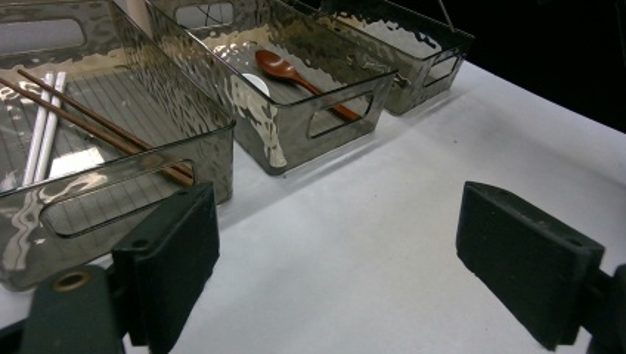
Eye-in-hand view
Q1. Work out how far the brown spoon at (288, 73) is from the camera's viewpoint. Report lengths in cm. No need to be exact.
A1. 40 cm

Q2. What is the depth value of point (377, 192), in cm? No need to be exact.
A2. 30 cm

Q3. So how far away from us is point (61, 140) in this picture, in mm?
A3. 280 mm

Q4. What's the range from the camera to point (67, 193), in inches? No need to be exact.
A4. 7 in

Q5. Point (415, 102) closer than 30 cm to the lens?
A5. nope

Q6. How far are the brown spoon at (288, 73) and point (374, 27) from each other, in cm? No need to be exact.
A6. 22 cm

